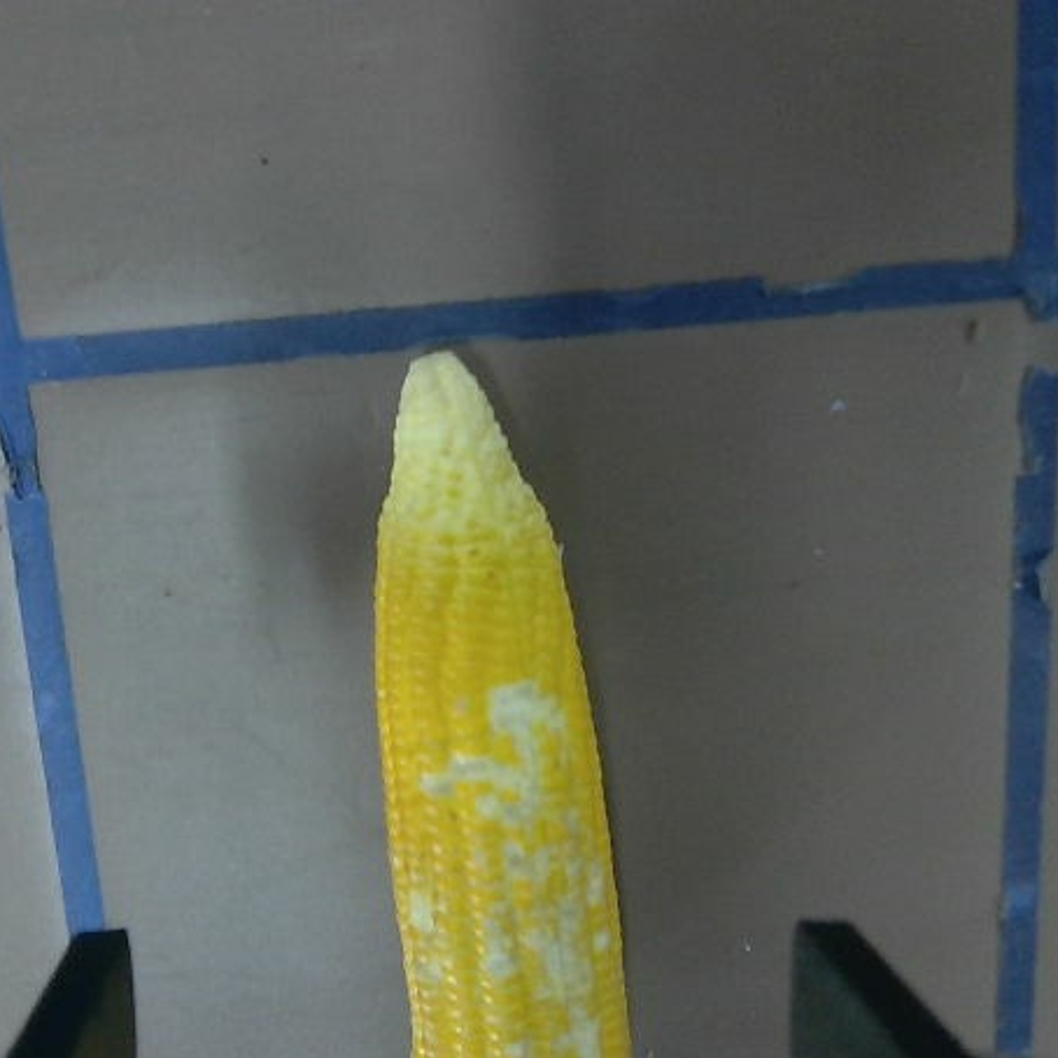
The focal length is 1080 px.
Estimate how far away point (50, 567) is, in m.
0.208
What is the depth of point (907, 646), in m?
0.217
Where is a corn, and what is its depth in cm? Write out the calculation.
Location: (499, 844)
Opposite edges: (383, 752), (591, 728)
Size in pixels = √((591 - 383)² + (752 - 728)²) = 209 px
Physical size ≈ 4.0 cm
Depth = focal length · physical size / size in pixels = 1080 · 4.0 / 209 = 20.7 cm
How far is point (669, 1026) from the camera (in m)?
0.238
